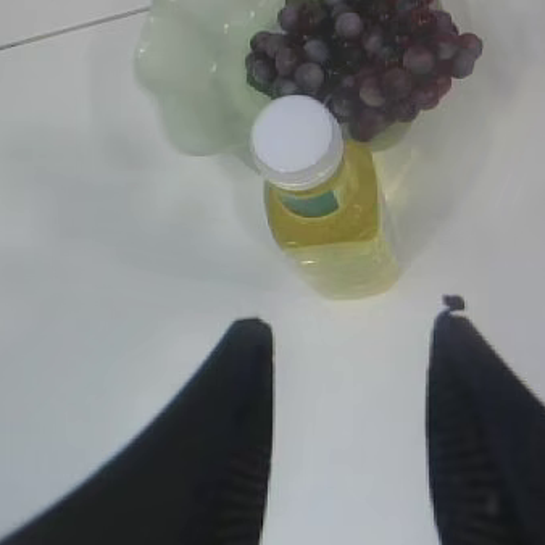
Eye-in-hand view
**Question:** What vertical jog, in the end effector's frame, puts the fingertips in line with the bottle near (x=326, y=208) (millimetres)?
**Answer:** 85 mm down

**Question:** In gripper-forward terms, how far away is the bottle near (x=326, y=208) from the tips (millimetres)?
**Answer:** roughly 258 mm

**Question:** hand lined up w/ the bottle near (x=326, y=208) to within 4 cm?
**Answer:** no

